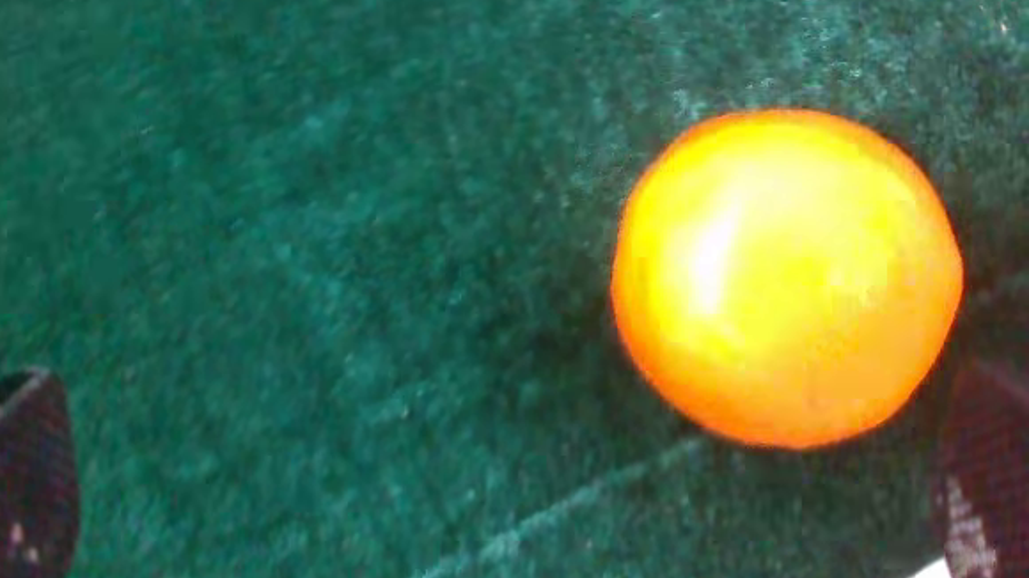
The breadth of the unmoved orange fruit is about 0.07 meters.
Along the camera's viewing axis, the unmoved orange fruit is 0.22 meters out.
